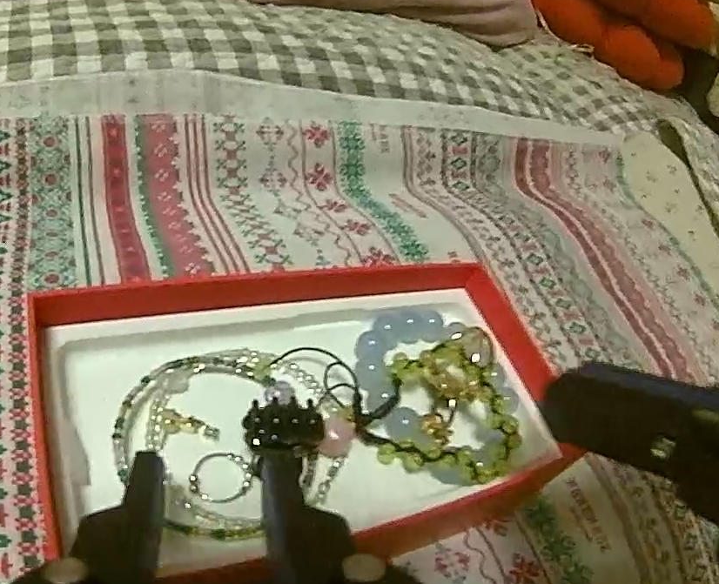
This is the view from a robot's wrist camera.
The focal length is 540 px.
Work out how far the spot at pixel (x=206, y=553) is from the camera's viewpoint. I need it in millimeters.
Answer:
~124 mm
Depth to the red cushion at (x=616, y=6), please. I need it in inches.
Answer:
~30 in
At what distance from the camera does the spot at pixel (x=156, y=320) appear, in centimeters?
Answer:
~16 cm
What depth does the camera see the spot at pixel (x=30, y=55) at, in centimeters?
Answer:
~28 cm
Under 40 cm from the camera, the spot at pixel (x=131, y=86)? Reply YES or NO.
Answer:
YES
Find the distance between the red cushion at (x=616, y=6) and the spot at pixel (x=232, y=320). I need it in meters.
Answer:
~0.94 m
